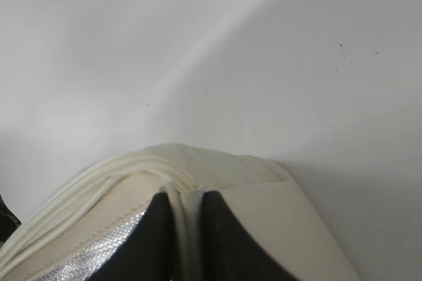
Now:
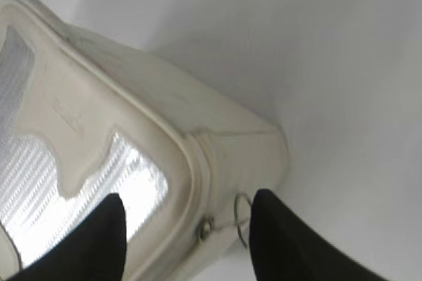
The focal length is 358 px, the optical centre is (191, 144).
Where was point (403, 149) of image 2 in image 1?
out of view
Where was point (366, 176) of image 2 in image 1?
out of view
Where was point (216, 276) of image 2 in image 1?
out of view
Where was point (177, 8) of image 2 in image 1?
[376, 156]
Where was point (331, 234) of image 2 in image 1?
out of view
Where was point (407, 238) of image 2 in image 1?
out of view
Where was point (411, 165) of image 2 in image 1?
out of view
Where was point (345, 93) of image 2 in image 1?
out of view
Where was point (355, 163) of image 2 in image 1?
out of view
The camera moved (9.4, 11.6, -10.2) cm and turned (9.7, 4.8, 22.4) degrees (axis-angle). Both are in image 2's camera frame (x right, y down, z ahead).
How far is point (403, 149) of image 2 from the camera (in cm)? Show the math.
Same point in image 1: out of view, so can't triangulate
Depth ≈ 21.5 cm
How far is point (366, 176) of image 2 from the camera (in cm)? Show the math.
Same point in image 1: out of view, so can't triangulate
Depth ≈ 22.5 cm
